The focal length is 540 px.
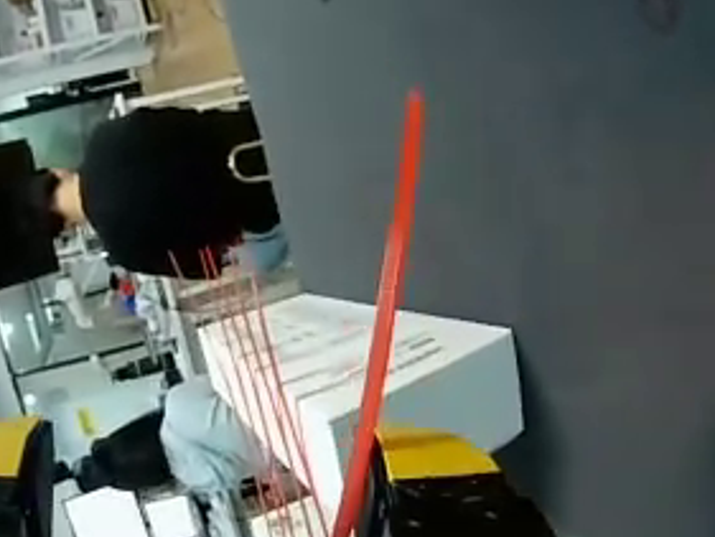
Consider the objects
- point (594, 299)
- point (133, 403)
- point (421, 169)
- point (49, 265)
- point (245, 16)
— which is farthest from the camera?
point (133, 403)

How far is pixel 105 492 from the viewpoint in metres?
2.174

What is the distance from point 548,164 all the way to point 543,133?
0.013 m

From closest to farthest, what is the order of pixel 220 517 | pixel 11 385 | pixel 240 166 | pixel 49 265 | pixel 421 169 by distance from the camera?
pixel 421 169 < pixel 240 166 < pixel 49 265 < pixel 220 517 < pixel 11 385

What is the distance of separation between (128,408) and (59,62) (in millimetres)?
3800

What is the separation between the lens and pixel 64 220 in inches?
49.62

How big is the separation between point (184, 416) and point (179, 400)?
0.047 metres

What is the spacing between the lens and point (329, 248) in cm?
44.1

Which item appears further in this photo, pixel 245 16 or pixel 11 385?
pixel 11 385

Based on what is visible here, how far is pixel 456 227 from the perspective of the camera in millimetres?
289

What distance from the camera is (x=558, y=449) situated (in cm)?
25.8

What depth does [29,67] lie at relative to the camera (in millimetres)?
3868

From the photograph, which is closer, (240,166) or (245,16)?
(245,16)

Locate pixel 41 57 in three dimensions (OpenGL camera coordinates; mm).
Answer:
(-2738, 1867, -3881)

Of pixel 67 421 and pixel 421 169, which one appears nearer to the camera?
pixel 421 169

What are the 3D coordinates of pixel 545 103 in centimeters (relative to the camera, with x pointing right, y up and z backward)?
(8.2, 6.4, -20.8)

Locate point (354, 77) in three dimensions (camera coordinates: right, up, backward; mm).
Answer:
(2, 120, -327)

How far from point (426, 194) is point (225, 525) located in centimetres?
228.3

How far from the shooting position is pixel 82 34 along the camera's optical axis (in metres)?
3.787

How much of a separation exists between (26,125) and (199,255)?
15.480ft

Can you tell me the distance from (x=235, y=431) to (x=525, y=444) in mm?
1169

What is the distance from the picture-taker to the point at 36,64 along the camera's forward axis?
3.902m

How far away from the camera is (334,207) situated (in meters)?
0.412
